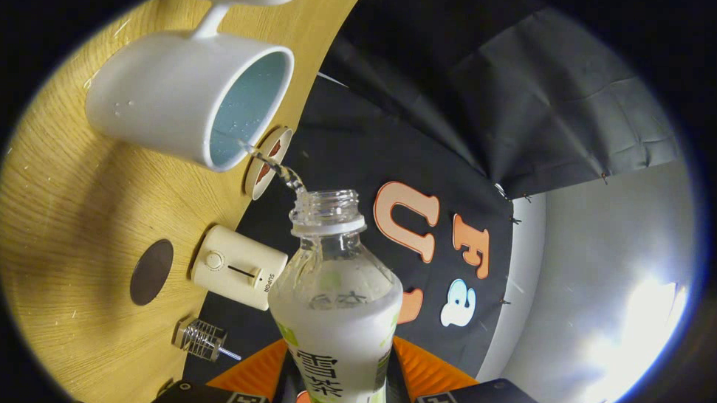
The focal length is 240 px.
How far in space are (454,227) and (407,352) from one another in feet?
3.364

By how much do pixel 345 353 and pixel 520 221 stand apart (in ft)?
6.953

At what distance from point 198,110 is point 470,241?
3.951ft

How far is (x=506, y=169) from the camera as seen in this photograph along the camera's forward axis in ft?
4.237

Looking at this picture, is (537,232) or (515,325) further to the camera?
(537,232)

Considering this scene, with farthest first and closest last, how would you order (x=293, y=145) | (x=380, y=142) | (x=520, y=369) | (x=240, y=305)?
(x=520, y=369)
(x=380, y=142)
(x=293, y=145)
(x=240, y=305)

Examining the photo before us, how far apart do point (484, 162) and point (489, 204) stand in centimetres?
28.8

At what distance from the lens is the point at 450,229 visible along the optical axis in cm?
102.4

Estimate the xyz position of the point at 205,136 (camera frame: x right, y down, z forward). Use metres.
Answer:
(-0.043, -0.024, 0.058)

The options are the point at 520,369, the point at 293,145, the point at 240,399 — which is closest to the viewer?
the point at 240,399

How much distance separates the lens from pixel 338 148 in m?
0.890

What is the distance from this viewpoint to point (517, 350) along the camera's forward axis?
158.9 cm

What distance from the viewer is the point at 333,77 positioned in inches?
36.99

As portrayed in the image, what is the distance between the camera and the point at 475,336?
904 millimetres

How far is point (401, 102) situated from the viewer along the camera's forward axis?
3.340 feet

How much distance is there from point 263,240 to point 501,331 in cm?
204.8

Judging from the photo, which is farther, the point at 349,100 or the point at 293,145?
the point at 349,100

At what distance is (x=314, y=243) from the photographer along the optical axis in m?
0.092

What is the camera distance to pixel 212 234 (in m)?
0.344

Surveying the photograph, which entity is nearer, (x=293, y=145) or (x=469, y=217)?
(x=293, y=145)

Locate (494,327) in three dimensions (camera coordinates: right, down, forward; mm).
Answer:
(785, 762, 1019)

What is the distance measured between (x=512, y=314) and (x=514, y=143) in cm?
163.5

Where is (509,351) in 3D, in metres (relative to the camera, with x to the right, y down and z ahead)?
(1.527, 1.561, 1.540)
